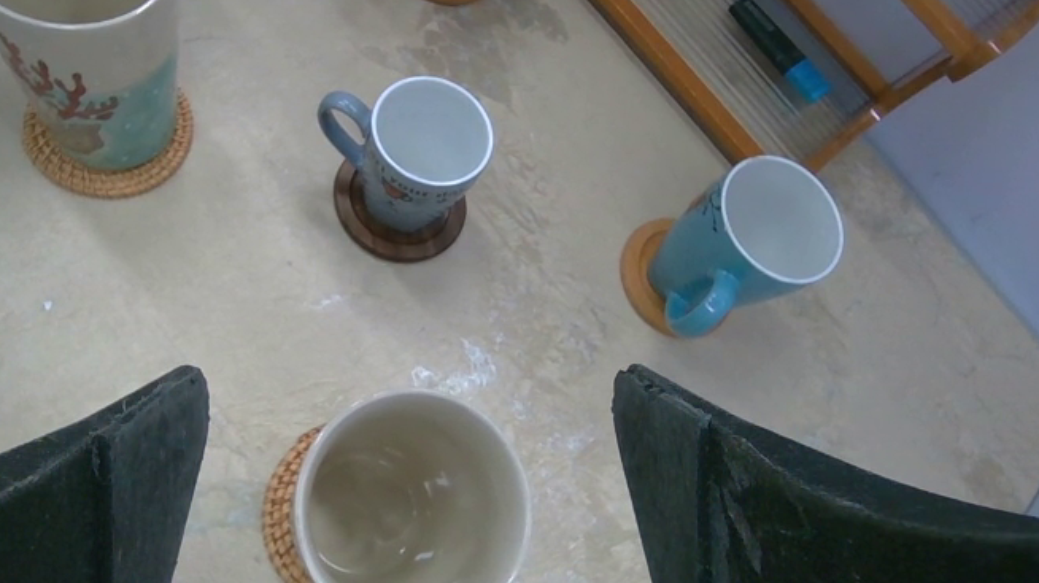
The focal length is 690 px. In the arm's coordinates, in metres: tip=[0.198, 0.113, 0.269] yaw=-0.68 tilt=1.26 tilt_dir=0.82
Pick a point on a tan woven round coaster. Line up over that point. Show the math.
Tan woven round coaster: at (108, 185)
Going straight down, the gripper lands at: (316, 489)
Offset right in the picture: about -0.132 m
Offset up in the picture: about 0.175 m
Picture right, in the arm's axes = (cos(yaw), sin(yaw)) = (cos(-0.68), sin(-0.68)) = (0.778, -0.629)
Picture up, in the arm's axes = (-sin(yaw), cos(yaw)) = (0.629, 0.778)
Move = offset right * picture right + offset up * picture up = -0.132 * (0.778, -0.629) + 0.175 * (0.629, 0.778) = (0.007, 0.219) m
New position = tip + move = (0.198, 0.113) + (0.007, 0.219) = (0.205, 0.332) m
Distance to move = sqrt(0.007^2 + 0.219^2) = 0.219 m
Lined up before moving (within 0.02 m)? 0.219 >= 0.02, so no
